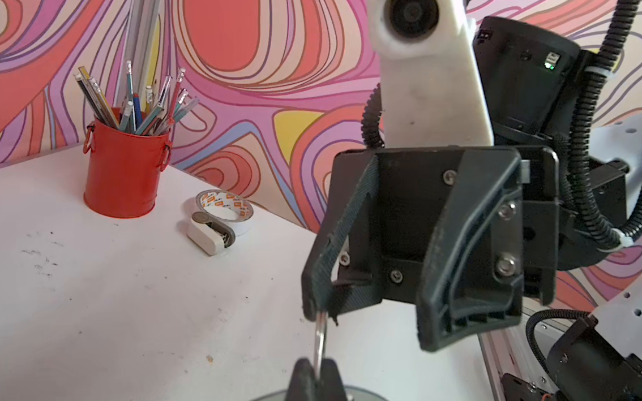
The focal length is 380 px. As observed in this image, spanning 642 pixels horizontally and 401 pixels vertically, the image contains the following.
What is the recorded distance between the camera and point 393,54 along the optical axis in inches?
6.22

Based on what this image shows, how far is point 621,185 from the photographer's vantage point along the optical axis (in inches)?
9.82

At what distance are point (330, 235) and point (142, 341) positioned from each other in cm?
32.0

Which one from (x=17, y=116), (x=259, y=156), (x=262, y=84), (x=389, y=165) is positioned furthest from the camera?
(x=259, y=156)

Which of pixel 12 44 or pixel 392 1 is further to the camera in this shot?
pixel 12 44

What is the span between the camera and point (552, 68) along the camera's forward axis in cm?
20.5

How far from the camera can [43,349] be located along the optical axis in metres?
0.331

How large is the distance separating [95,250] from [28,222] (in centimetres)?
8.8

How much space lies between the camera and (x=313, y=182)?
2.386 feet

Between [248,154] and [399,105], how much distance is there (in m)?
0.596

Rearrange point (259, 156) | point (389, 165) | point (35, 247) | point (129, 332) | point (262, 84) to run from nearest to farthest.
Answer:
point (389, 165)
point (129, 332)
point (35, 247)
point (262, 84)
point (259, 156)

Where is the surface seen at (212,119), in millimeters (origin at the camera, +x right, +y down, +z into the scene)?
(-213, -152, 731)

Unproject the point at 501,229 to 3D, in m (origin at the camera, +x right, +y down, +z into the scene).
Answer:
(0.070, 0.010, 0.150)

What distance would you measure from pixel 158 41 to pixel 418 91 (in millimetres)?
689

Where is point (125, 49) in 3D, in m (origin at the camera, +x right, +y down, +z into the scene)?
(-0.369, -0.268, 0.690)

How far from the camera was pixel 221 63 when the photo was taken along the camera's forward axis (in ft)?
2.264

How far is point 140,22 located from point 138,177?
344 millimetres

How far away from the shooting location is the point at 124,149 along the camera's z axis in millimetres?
472

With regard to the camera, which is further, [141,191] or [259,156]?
[259,156]

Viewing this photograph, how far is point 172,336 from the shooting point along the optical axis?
15.31 inches

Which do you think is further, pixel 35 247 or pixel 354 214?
pixel 35 247

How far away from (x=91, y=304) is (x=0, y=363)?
0.276 feet

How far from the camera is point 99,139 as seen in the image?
0.472 meters
